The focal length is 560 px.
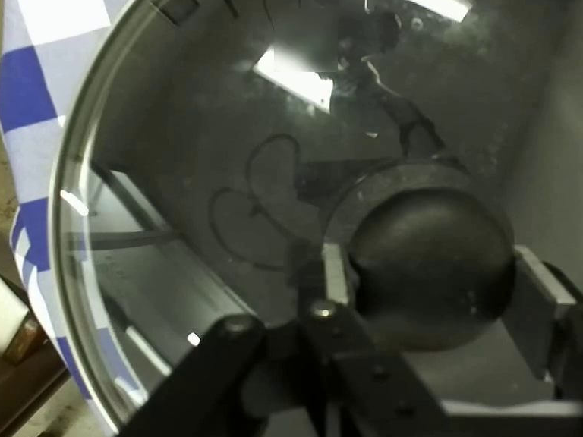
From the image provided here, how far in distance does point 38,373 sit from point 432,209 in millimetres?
683

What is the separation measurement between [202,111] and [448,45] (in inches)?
3.57

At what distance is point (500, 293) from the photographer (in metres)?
0.15

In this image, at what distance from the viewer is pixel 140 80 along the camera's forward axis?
7.99 inches

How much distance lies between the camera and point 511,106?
19.6 cm

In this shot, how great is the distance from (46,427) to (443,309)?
1316mm

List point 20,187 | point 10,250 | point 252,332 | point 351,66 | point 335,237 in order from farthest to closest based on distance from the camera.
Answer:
point 10,250 > point 20,187 > point 351,66 > point 335,237 > point 252,332

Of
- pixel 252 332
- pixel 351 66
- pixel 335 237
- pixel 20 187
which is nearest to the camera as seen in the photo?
pixel 252 332

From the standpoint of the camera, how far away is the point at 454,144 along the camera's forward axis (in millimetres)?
199

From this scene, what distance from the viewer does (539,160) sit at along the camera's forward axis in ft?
0.65

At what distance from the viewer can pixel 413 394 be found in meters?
0.09

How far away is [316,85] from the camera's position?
19.9cm

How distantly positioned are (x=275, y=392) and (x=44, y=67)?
268mm

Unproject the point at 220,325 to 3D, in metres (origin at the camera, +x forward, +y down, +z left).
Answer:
(0.120, 0.023, 0.015)

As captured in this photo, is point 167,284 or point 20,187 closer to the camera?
point 167,284

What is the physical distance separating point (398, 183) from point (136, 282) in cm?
10.9

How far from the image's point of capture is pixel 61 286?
0.701 ft

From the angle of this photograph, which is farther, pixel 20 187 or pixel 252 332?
pixel 20 187

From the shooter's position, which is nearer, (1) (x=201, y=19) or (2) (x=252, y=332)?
(2) (x=252, y=332)

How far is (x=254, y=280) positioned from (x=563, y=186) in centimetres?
11.9

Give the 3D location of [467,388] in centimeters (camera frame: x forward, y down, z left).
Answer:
(20.4, 6.3, -6.5)

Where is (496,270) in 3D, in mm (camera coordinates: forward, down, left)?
(152, 14, -57)

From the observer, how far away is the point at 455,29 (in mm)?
192
